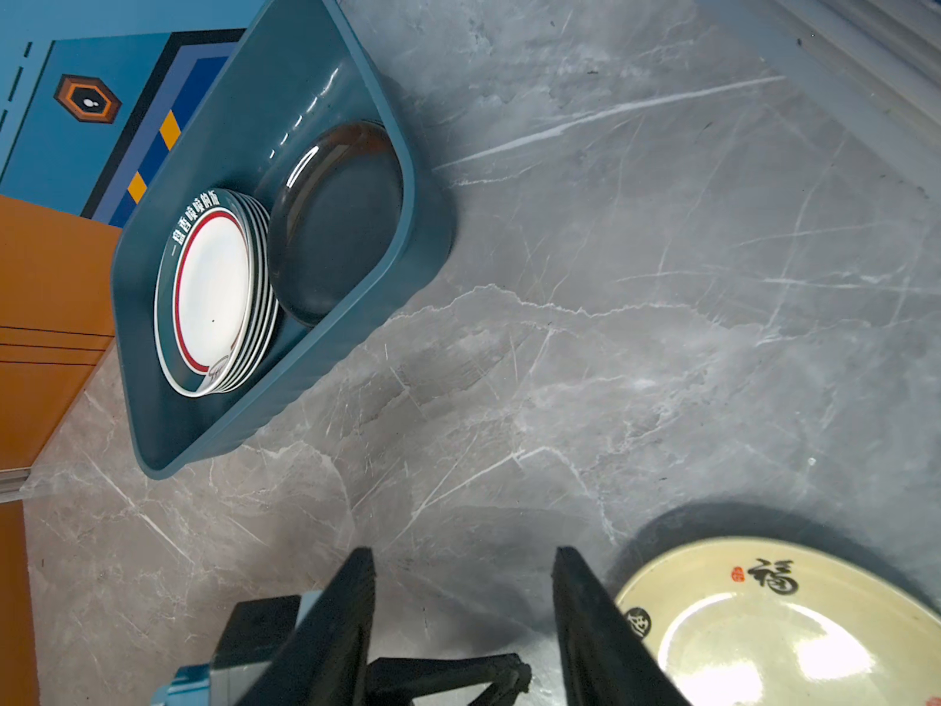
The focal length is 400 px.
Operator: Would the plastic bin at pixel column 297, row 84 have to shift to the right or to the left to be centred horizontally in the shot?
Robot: Right
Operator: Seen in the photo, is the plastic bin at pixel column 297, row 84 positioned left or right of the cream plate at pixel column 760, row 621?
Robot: Left
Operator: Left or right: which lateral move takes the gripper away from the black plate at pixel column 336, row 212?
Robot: Right
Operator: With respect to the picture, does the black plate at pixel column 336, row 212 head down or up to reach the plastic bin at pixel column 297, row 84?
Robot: Up
